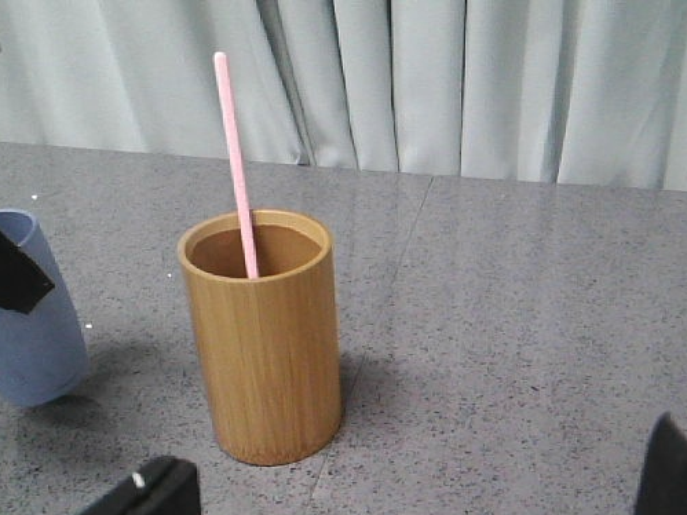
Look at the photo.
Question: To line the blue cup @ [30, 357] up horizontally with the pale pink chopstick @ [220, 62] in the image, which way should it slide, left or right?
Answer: Right.

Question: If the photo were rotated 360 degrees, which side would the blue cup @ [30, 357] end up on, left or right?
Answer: Left.

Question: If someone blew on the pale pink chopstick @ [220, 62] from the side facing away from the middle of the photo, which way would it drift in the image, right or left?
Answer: Right.

